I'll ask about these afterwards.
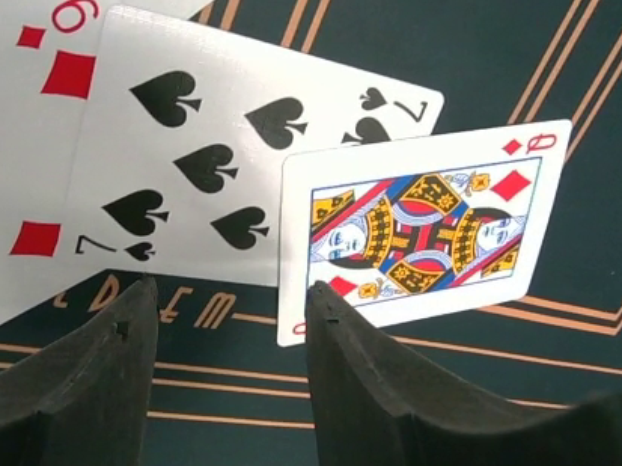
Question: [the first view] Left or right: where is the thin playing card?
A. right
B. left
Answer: A. right

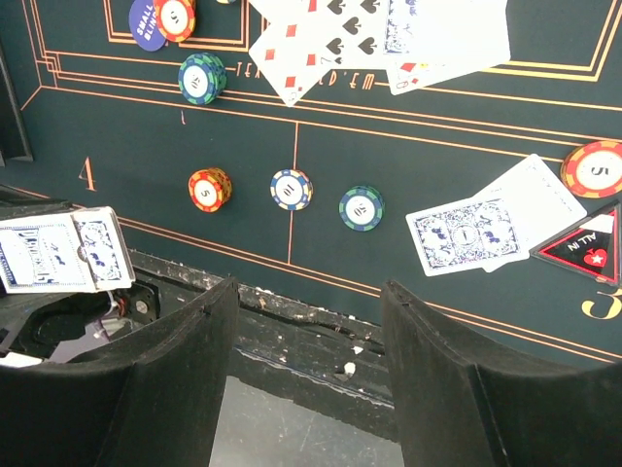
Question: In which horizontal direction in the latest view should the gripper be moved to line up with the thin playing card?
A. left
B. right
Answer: B. right

